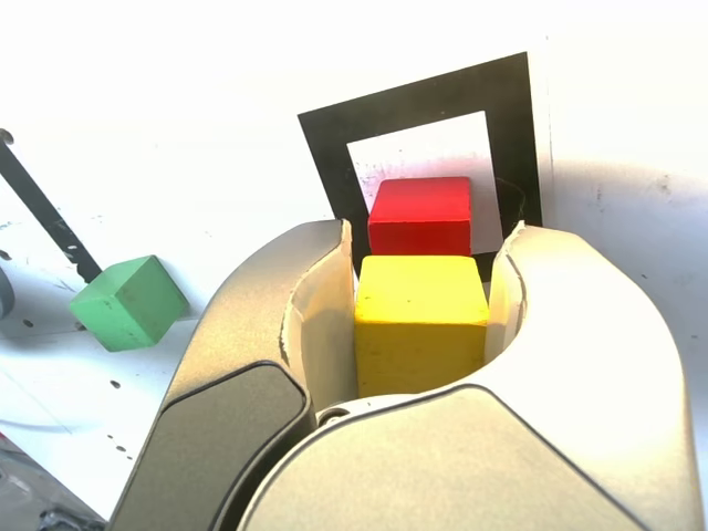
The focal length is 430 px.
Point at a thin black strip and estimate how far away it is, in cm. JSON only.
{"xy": [42, 206], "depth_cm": 26.1}
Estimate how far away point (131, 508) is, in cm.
5.7
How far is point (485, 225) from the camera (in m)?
0.208
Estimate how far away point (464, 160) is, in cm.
19.2
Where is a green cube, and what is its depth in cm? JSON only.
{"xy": [128, 301], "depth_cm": 24.3}
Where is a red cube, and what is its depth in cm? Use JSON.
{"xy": [420, 215], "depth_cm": 17.4}
